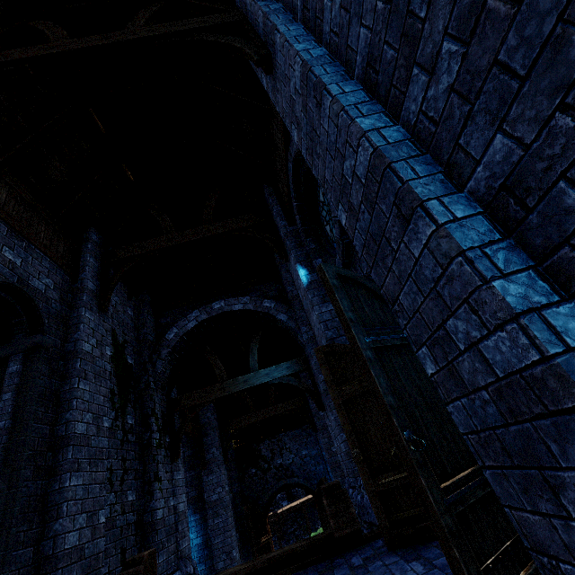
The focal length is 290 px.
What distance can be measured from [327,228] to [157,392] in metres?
6.63

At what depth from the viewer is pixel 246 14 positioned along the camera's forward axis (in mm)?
4199

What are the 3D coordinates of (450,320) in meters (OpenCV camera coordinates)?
(0.91, 0.18, 1.60)

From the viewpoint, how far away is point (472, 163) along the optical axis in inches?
60.1

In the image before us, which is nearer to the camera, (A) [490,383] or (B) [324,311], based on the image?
(A) [490,383]

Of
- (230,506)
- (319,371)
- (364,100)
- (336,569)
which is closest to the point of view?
(364,100)

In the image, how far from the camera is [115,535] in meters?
5.34

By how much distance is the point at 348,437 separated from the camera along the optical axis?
13.4ft

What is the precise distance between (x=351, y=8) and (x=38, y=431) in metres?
6.42

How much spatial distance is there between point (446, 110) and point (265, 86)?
3.60 m

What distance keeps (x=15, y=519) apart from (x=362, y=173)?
211 inches

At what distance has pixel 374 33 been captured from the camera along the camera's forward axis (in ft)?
6.56

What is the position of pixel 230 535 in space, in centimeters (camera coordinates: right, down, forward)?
(-218, 950, 1100)

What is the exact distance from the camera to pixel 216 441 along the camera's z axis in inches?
502

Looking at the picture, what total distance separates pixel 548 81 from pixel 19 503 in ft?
19.5

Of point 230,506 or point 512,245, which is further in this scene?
point 230,506

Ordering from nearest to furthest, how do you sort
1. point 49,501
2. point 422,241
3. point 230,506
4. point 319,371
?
point 422,241 → point 49,501 → point 319,371 → point 230,506

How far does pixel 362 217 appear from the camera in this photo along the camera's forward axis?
2.33m

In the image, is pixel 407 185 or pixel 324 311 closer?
pixel 407 185

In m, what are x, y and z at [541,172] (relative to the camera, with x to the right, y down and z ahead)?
(1.07, -0.48, 1.21)

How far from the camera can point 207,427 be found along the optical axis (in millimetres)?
13086

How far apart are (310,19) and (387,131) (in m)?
1.92

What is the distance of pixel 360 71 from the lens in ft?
7.51
